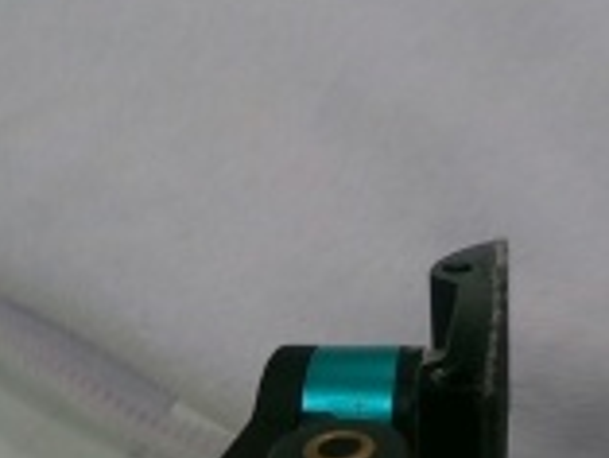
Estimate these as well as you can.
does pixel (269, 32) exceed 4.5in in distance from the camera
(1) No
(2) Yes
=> (2)
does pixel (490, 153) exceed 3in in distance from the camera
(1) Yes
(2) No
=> (1)
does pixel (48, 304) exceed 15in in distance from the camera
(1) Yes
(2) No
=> (2)
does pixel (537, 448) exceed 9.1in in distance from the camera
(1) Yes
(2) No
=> (2)
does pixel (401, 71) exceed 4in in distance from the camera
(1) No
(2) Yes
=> (2)
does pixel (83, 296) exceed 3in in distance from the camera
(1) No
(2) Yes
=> (2)
